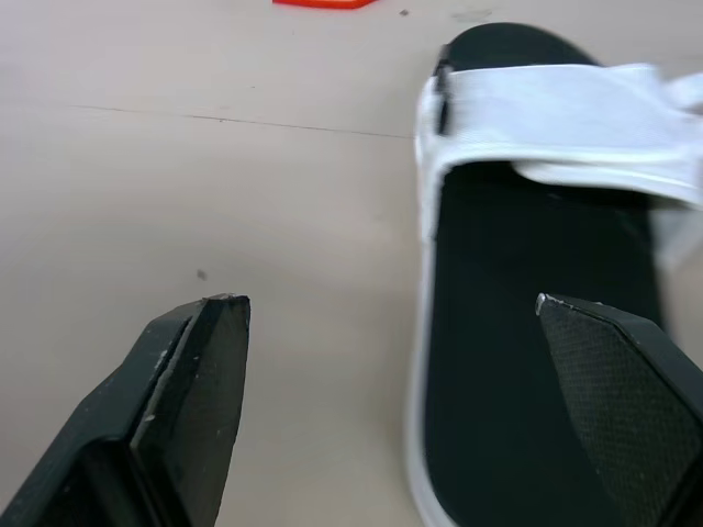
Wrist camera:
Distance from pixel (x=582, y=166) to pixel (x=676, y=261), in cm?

5.6 cm

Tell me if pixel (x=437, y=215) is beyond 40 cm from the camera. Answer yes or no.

No

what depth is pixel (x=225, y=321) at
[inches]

3.1 in

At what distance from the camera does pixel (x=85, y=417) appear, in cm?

5.7 cm

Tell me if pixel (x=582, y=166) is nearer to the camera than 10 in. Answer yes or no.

Yes

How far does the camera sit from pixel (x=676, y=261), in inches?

6.8 in

